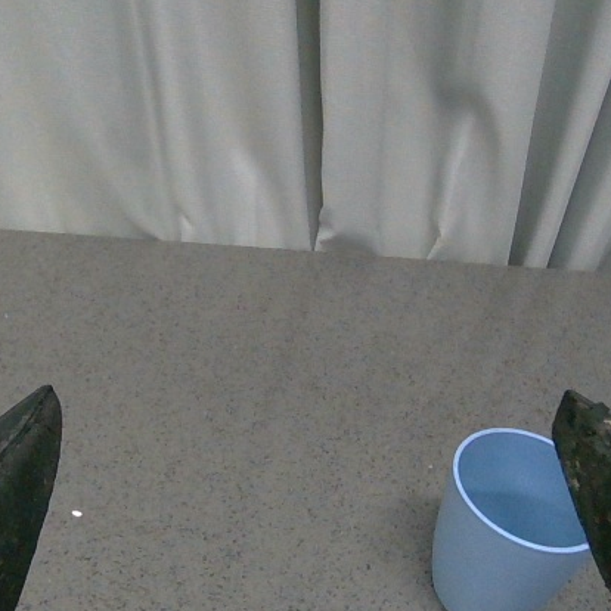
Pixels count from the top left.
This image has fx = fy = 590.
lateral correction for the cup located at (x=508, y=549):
right
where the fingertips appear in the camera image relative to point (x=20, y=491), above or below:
above
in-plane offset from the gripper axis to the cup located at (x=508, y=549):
right by 11.4 centimeters, then down by 17.1 centimeters
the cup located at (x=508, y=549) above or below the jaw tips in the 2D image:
below
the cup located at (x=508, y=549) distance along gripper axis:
10.3 centimeters
